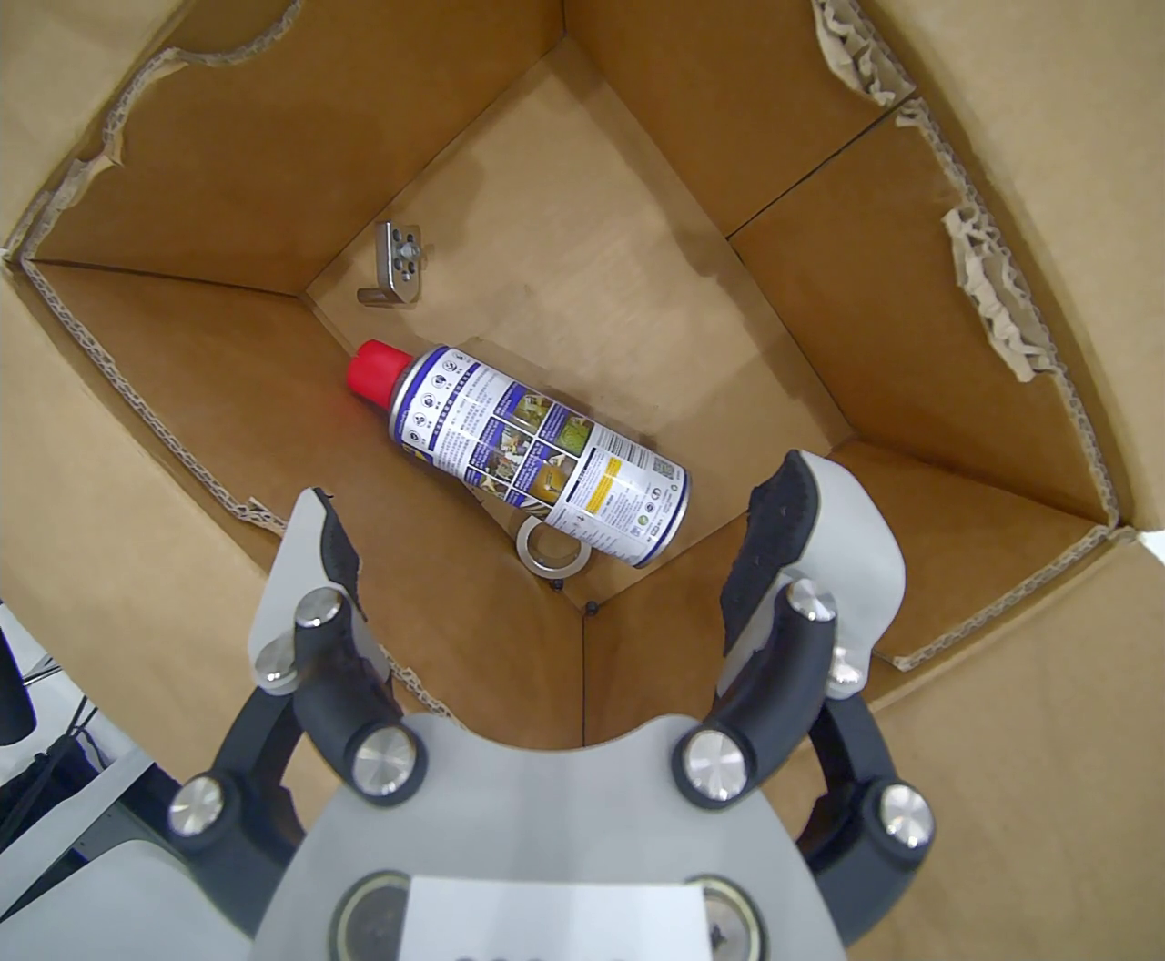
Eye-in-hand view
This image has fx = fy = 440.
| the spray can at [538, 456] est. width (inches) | 2 |
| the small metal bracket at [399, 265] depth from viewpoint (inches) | 9 |
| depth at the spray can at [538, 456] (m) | 0.22 |
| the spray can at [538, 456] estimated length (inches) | 8 |
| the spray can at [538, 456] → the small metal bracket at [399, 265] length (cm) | 14 |
